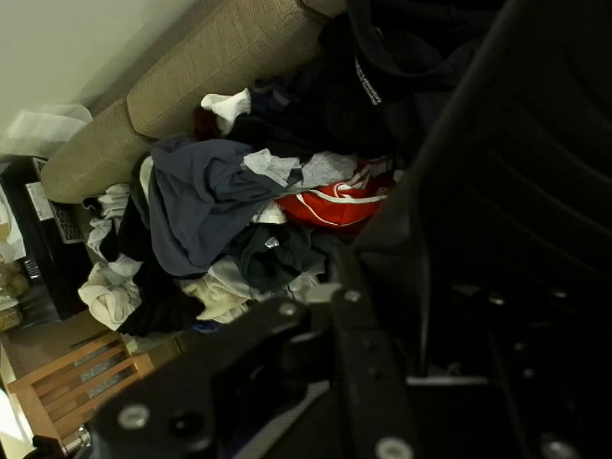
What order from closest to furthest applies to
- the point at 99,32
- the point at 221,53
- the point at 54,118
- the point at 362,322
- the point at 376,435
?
the point at 376,435, the point at 362,322, the point at 221,53, the point at 99,32, the point at 54,118

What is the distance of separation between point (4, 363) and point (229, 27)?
7.062ft

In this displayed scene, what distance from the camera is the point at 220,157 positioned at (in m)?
0.935

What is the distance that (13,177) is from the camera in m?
1.794

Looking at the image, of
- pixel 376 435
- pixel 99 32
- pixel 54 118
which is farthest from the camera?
pixel 54 118

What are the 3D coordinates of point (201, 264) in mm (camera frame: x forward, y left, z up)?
(1100, 250, -84)

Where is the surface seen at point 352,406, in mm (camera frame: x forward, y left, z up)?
(80, -8, -30)

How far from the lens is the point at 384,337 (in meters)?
0.103

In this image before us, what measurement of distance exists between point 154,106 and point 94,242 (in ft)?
2.080

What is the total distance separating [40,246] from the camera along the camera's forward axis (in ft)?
5.582

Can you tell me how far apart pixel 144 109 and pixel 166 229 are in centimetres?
30.3

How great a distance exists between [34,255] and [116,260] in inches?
17.06

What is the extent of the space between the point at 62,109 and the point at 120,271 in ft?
1.873

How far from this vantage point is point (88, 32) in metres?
1.106

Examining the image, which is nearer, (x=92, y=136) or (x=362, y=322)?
(x=362, y=322)

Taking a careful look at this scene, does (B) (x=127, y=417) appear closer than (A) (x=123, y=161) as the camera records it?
Yes

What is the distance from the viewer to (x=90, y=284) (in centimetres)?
159.2

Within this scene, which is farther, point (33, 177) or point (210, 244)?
point (33, 177)

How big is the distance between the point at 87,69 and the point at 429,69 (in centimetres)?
101.1

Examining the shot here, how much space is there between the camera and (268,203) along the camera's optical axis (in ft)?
3.416

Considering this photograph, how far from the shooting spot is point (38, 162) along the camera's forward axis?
5.557ft

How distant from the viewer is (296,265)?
3.448 ft

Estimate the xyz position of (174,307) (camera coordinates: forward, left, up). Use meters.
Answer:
(1.504, 0.431, -0.255)
